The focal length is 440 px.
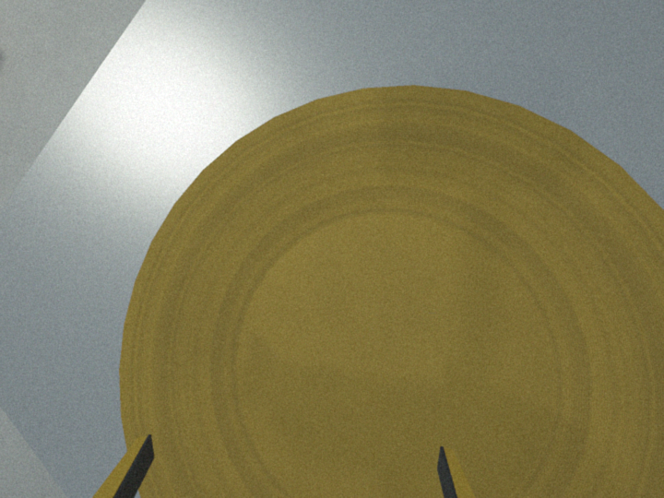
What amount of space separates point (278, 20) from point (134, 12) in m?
0.09

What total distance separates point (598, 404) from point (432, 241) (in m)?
0.09

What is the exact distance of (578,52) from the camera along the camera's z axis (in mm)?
186

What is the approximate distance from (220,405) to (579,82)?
0.701 feet

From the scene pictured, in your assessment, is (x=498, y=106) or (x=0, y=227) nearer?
(x=498, y=106)

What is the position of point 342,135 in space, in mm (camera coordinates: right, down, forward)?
(5, -50, 192)

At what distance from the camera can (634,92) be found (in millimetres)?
178

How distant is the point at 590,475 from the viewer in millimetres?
161

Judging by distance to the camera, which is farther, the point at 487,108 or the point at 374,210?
the point at 374,210

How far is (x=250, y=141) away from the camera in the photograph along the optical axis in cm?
19.9

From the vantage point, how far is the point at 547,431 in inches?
6.75

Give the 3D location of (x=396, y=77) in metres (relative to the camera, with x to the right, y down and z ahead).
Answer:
(0.030, -0.080, 0.207)

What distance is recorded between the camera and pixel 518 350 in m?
0.18

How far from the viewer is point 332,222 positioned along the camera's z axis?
0.20 meters

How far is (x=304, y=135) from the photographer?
7.69 inches

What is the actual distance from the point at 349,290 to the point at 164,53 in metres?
0.17

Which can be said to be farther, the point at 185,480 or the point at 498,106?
the point at 185,480

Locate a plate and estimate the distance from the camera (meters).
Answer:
(401, 310), 0.191 meters
